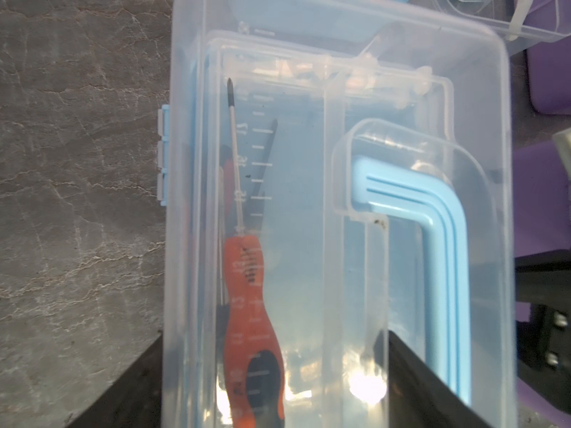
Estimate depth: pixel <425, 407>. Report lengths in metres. 0.07 metres
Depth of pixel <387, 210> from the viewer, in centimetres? 9 centimetres
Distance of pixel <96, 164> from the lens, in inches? 7 inches
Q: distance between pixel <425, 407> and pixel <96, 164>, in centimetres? 22 centimetres
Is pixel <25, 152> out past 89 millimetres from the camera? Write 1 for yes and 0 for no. 1
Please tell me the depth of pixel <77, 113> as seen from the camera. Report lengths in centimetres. 17 centimetres
